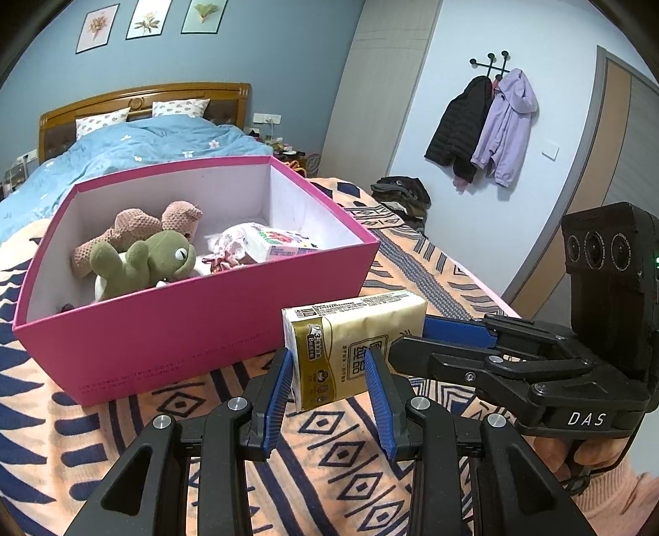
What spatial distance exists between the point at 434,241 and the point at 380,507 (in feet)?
5.478

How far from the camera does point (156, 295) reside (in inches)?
4.72

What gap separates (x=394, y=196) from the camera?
1.546 m

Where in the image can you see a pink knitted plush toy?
(155, 223)

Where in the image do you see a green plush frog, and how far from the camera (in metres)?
(148, 262), 0.205 metres

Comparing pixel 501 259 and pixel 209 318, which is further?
pixel 501 259

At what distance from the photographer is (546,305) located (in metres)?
1.043

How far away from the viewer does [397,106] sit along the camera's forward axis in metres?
1.595

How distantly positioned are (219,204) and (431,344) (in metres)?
0.346

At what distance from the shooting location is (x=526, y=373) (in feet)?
0.245

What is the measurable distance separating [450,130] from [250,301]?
1.596m

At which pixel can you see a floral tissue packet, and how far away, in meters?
(266, 245), 0.236 meters

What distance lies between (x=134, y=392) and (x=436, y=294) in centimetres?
39.3

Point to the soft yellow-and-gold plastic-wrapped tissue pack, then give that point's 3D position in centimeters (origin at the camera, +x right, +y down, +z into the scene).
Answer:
(354, 342), at (1.2, 3.4, 11.6)

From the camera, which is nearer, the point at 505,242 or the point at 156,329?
the point at 156,329

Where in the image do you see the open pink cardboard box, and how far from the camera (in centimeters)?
[195,329], 15.3 centimeters

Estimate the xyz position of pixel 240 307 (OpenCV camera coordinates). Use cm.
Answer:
(-6.0, 2.6, 16.7)

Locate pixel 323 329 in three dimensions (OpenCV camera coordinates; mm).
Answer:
(-3, 26, 110)

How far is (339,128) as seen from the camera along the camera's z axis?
2122mm

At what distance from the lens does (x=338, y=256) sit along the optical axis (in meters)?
0.197

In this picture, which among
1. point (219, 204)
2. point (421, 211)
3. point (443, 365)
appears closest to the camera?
point (443, 365)

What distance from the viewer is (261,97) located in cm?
176.3
